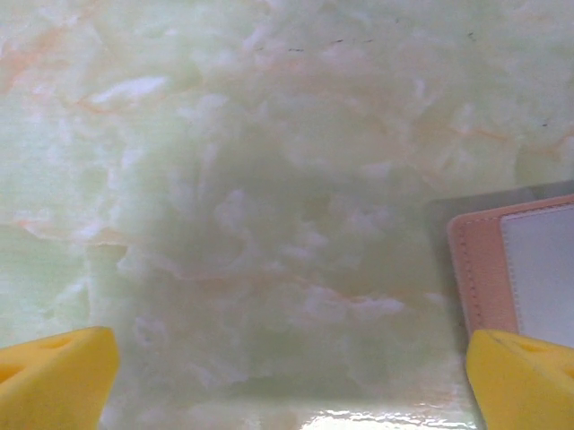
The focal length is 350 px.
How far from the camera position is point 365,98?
0.133 m

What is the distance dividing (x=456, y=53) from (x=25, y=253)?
181 millimetres

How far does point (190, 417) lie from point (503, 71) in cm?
17.2

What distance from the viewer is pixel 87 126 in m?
0.136

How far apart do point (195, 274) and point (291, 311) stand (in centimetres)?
3.8

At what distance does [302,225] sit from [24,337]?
4.36 inches

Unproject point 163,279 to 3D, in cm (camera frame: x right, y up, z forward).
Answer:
(-4.5, -2.4, 12.9)

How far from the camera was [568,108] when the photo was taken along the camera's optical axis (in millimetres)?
130

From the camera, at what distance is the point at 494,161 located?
12.9cm

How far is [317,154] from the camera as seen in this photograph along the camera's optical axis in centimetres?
13.2

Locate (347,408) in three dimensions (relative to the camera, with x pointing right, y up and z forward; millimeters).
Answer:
(21, -68, 122)

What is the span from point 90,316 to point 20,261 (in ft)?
0.114

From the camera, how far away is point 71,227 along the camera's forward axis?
132 mm

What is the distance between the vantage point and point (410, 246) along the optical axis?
0.127 m

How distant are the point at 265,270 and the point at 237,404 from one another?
48 millimetres

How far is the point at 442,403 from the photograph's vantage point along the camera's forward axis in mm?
121

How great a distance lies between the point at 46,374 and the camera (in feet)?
0.223

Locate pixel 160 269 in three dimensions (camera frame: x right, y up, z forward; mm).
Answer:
(-47, -20, 129)
